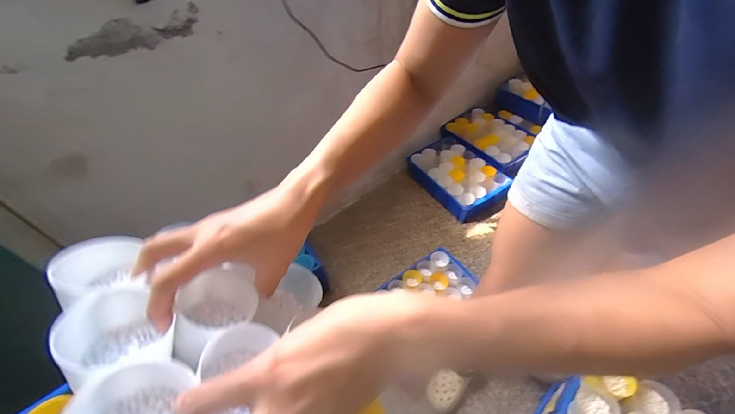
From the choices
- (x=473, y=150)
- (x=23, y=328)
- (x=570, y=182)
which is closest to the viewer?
(x=570, y=182)

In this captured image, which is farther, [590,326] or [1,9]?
[1,9]

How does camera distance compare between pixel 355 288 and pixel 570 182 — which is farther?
pixel 355 288

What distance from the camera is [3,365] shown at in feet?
2.156

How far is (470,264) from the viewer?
1187 mm

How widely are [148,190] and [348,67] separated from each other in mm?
722

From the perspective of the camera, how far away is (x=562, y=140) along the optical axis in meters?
0.480

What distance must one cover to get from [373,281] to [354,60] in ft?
2.531

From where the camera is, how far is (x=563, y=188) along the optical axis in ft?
1.620

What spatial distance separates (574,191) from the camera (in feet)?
1.580

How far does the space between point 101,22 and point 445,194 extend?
1.218 meters

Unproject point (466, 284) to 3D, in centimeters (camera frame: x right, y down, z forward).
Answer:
(32.8, 25.6, 104.9)

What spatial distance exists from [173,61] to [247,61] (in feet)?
0.622

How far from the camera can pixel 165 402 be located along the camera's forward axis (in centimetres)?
21.0

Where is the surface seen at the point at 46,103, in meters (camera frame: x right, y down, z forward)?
(-0.642, -0.207, 0.636)

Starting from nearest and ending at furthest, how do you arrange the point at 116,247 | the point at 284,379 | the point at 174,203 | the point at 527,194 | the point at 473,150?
1. the point at 284,379
2. the point at 116,247
3. the point at 527,194
4. the point at 174,203
5. the point at 473,150

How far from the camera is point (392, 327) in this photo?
19.2 centimetres

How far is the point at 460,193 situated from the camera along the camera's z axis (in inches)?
50.15

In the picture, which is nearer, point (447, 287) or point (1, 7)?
point (1, 7)

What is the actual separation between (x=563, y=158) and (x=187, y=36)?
0.810m

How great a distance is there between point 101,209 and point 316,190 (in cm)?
90.6

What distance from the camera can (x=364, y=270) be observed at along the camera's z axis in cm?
120.6

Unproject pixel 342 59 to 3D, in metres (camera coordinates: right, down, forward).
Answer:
(-0.079, -0.472, 1.017)
